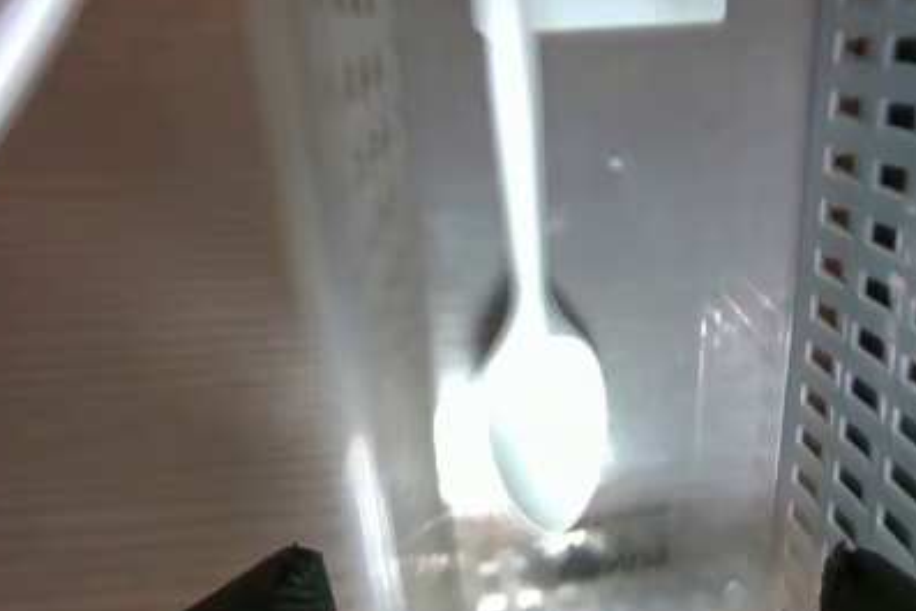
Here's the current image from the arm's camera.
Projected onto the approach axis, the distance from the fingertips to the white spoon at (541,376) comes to 11.0 cm.
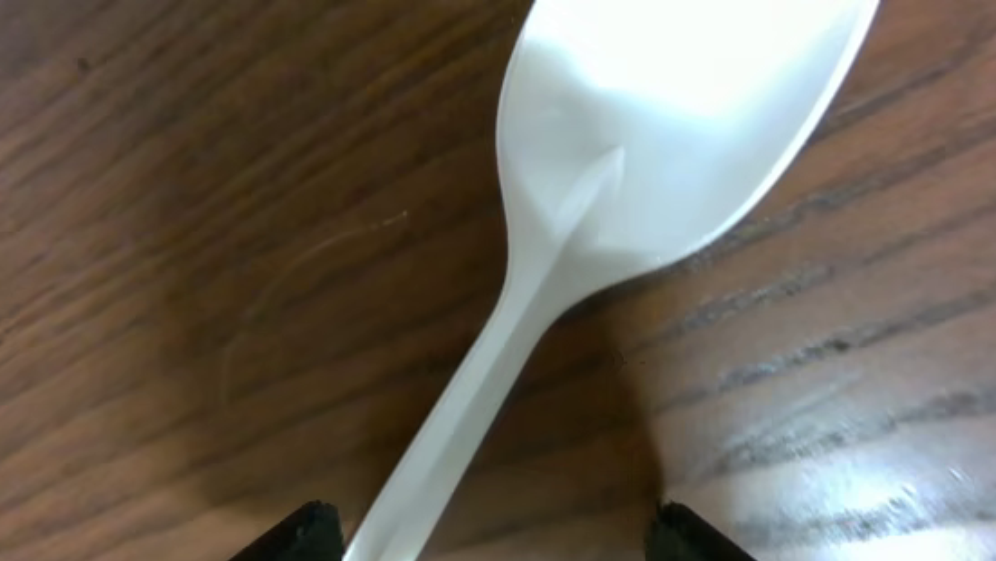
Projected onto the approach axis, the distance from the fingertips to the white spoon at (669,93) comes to 1.4 cm.
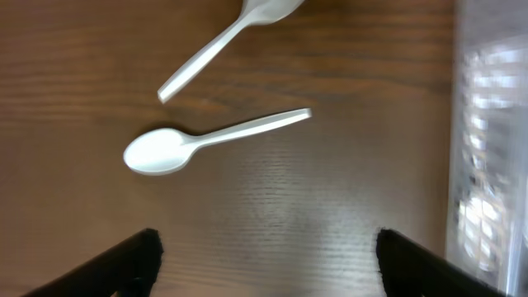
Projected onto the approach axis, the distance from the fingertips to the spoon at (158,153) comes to 14.6 cm.
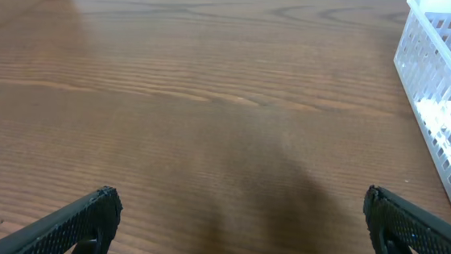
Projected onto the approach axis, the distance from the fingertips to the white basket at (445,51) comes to 16.2 cm.
